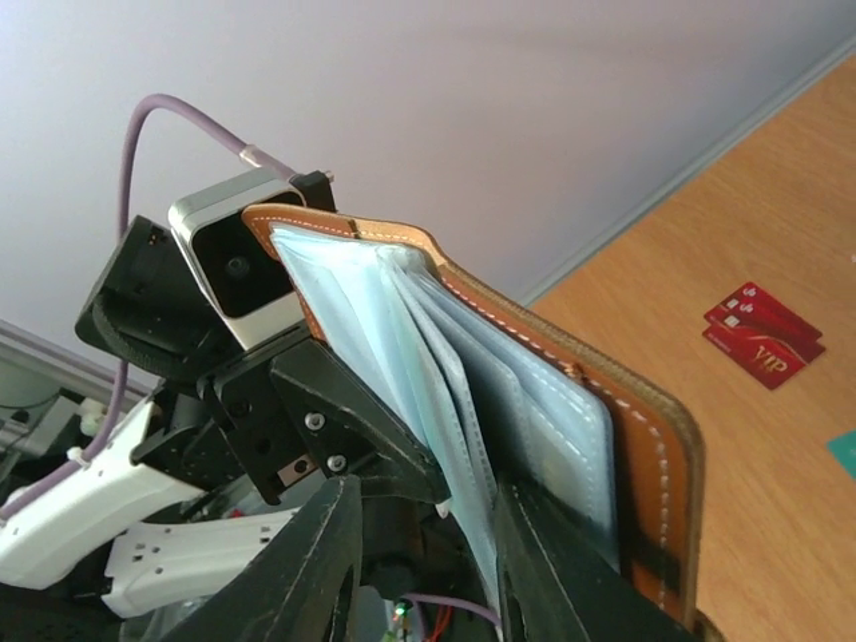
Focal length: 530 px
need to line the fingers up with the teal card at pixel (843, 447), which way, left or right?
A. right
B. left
A.
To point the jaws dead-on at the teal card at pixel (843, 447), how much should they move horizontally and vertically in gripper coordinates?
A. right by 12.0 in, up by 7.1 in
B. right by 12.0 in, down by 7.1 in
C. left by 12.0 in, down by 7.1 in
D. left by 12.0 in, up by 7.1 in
B.
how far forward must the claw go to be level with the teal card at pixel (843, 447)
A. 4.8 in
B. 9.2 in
B.
